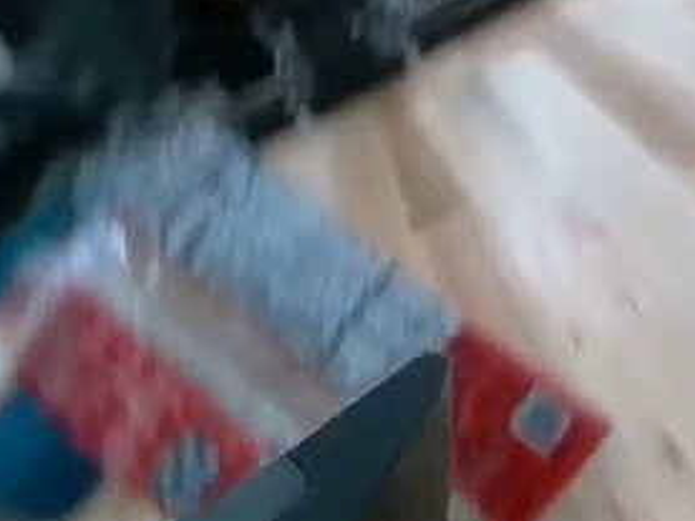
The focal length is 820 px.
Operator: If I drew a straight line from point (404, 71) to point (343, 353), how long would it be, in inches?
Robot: Around 22.5 inches.
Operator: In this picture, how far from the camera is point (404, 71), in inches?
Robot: 30.5 inches or so.
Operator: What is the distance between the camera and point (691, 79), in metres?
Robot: 0.478 metres.
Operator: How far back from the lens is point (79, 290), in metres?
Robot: That's 0.281 metres.
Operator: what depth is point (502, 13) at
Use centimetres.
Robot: Point (502, 13) sits about 77.4 centimetres away.
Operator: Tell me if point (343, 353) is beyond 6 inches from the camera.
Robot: Yes
